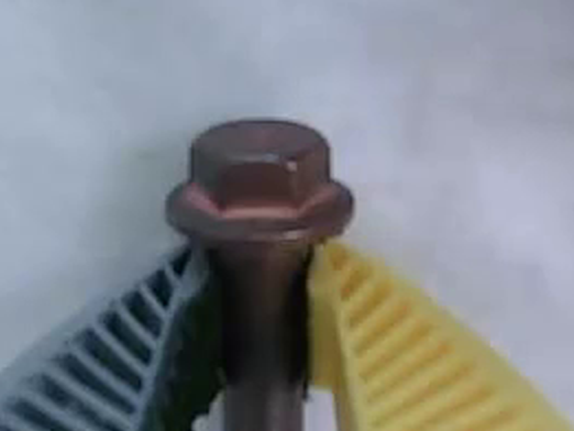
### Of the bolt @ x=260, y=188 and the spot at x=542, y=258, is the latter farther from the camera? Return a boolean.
true

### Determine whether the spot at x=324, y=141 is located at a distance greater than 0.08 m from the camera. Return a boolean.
true

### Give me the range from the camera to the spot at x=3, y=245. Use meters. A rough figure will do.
0.13 m

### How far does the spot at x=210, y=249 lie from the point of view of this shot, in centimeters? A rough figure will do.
12 cm

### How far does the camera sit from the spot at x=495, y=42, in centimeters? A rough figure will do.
13 cm

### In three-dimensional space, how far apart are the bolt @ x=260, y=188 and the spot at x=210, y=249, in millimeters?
10 mm

